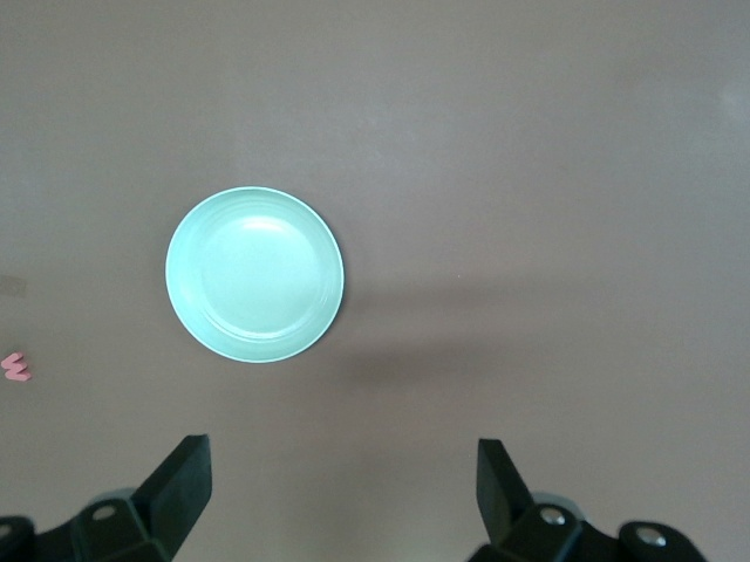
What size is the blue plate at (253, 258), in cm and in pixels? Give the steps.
Real span ≈ 19.7 cm
Opposite edges: (165, 275), (342, 275)
Span in the image = 342 - 165 = 177 px
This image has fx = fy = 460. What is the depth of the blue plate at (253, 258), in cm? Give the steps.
Depth = focal length · real span / span in the image = 460 · 19.7 / 177 = 51.2 cm
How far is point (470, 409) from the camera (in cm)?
54.9
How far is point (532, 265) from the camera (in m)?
0.521
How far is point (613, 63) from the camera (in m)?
0.486
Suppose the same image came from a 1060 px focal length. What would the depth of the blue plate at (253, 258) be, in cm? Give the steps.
Depth = focal length · real span / span in the image = 1060 · 19.7 / 177 = 118.0 cm
